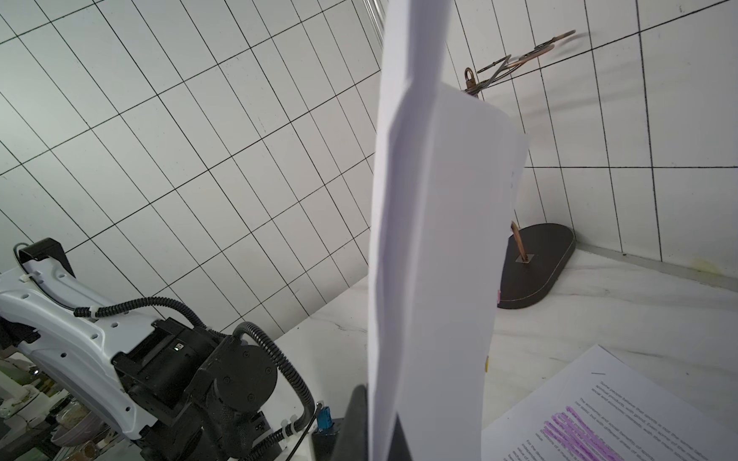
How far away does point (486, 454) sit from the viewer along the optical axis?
0.320 meters

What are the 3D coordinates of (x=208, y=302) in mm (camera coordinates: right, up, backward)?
(-411, -173, -721)

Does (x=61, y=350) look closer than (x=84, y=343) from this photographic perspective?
No

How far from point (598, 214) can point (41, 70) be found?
1.062 meters

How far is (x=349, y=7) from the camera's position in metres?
0.736

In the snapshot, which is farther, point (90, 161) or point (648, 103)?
point (90, 161)

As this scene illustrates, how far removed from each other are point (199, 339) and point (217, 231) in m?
0.442

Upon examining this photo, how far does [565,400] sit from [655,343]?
126mm

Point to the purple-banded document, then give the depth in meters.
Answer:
(634, 432), 0.277 meters

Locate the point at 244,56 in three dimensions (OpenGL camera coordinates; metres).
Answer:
(-0.290, 0.380, -0.673)

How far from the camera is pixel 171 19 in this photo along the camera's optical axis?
2.021ft

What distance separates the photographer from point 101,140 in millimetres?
602

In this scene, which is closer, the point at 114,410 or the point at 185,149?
the point at 114,410

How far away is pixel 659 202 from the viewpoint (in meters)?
0.395

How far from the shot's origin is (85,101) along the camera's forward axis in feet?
1.918

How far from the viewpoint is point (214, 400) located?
286mm

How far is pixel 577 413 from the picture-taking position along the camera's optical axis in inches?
12.28

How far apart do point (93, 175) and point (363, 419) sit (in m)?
0.805
